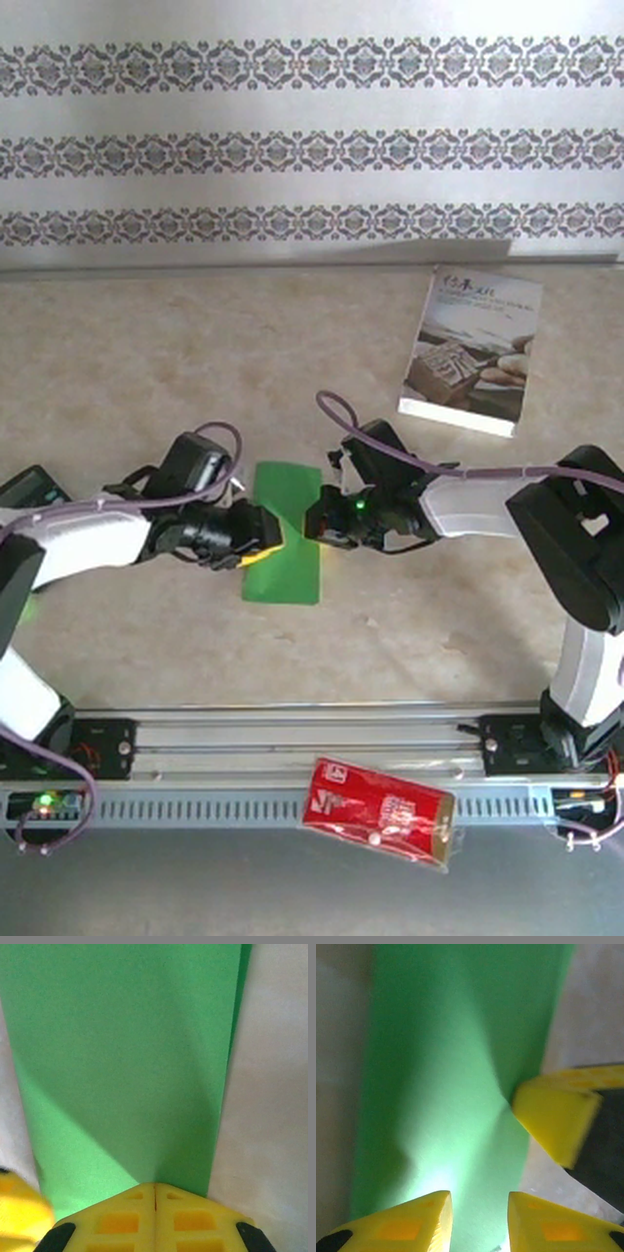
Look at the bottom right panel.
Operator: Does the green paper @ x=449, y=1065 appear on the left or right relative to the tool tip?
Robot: left
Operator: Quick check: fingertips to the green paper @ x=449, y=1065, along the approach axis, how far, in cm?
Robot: 2.5 cm
